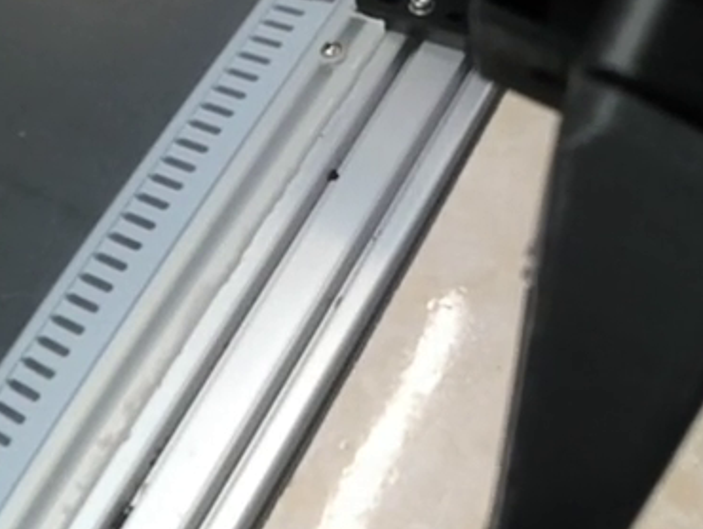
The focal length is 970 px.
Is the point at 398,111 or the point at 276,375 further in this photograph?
the point at 398,111

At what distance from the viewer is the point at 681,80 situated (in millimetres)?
76

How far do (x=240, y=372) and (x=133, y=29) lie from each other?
202 millimetres

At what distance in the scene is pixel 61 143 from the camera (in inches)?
17.56

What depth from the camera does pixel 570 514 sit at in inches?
3.37

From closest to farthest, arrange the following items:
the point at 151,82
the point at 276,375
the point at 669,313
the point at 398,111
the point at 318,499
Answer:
1. the point at 669,313
2. the point at 318,499
3. the point at 276,375
4. the point at 398,111
5. the point at 151,82

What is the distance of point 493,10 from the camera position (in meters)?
0.101

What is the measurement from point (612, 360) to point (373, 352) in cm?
28.7

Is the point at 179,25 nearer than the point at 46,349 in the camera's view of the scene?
No

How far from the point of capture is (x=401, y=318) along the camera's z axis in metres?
0.372

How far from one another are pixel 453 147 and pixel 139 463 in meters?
0.181

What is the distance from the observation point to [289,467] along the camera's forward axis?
0.356m

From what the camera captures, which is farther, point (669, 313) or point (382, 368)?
point (382, 368)

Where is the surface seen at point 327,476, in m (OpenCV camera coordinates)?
(-0.008, 0.076, 0.346)

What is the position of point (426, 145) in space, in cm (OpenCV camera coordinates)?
(3.2, -5.0, 40.9)

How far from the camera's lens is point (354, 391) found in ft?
1.183

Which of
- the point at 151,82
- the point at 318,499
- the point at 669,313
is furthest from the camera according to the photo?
the point at 151,82

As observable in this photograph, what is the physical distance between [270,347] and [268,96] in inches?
4.93

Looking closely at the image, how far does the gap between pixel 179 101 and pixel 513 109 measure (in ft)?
0.507

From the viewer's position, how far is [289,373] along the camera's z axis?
14.54 inches

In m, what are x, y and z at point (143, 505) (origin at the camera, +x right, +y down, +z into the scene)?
(-0.077, 0.090, 0.352)

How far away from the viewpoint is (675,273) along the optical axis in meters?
0.077

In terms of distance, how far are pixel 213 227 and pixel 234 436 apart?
3.71 inches
